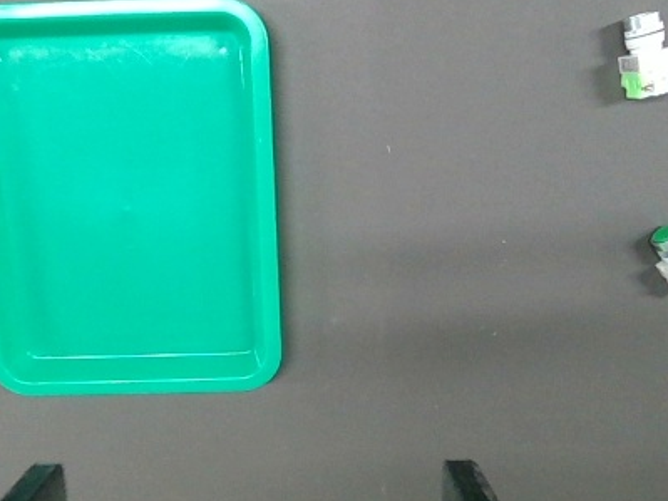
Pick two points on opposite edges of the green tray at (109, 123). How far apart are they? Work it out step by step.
True size ≈ 33.3 cm
Opposite edges: (100, 2), (115, 392)
Size in pixels = √((115 - 100)² + (392 - 2)²) = 390 px
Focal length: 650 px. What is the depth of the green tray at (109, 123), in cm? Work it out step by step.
Depth = focal length × true size / size in pixels = 650 × 33.3 / 390 = 55.5 cm
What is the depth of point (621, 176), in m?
0.56
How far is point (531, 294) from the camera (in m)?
0.59
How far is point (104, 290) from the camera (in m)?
0.59
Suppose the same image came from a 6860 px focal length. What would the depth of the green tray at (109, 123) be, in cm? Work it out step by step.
Depth = focal length × true size / size in pixels = 6860 × 33.3 / 390 = 585.7 cm
